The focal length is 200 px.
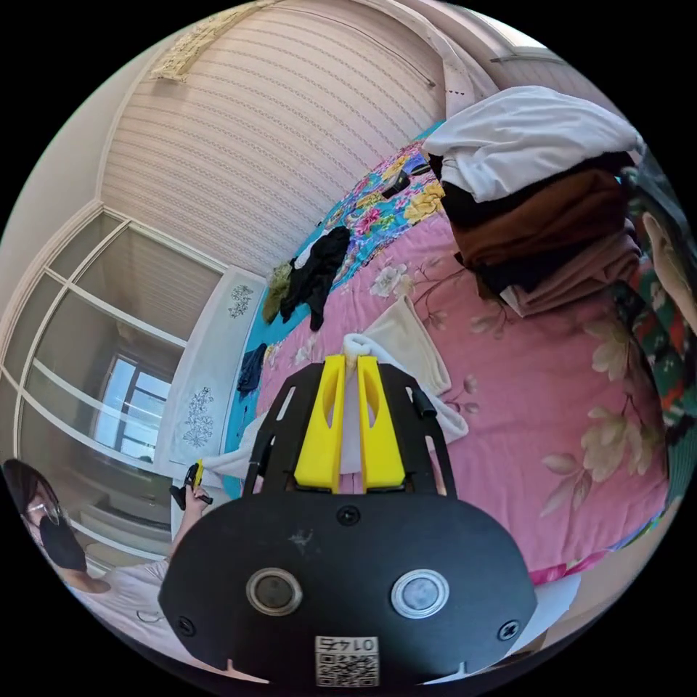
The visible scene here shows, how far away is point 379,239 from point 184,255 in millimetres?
1807

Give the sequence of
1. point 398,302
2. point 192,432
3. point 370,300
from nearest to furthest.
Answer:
point 398,302 < point 370,300 < point 192,432

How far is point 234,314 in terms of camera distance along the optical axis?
1396mm

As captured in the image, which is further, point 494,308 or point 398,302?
point 398,302

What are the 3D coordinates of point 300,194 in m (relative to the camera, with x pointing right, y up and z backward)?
(-0.330, 1.109, -1.125)

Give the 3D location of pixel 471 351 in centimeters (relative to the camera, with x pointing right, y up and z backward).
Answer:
(18.5, 0.8, -27.3)

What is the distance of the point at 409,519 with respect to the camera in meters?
0.042

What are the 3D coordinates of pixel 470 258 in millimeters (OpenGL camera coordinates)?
(131, 105, -182)

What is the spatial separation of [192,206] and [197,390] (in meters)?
1.390

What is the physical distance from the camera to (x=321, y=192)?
1114 millimetres

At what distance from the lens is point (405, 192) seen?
575 mm

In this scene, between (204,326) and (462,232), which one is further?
(204,326)

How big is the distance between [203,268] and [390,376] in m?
2.108

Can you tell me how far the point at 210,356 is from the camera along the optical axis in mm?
1175

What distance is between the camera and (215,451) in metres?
0.976

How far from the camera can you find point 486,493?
0.182m

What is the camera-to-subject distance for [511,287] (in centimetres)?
21.6

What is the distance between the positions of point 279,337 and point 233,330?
0.655 meters

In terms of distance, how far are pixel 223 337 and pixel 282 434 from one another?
148.6 centimetres

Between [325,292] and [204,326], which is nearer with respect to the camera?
[325,292]

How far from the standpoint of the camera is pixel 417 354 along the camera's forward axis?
337 mm

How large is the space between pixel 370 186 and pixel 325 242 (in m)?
0.498

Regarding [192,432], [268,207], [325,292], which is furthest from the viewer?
[268,207]
